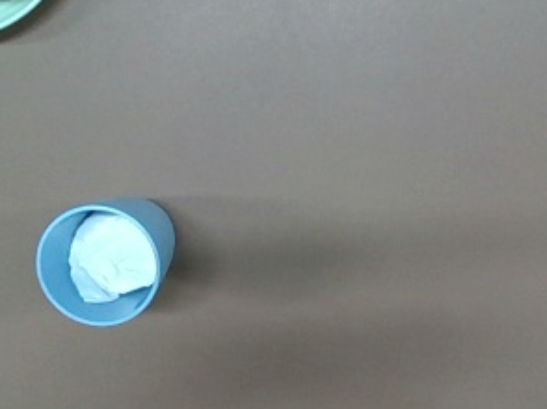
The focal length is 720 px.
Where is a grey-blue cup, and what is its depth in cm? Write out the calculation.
Position in the image: (151, 220)
Edges: (36, 262), (170, 262)
Size in the image = 170 − 36 = 134 px
Real size ≈ 8.5 cm
Distance = focal length × real size ÷ size in the image = 720 × 8.5 ÷ 134 = 45.7 cm
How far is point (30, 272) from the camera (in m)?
0.56
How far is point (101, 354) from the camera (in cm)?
57.1
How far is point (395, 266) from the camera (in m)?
0.56
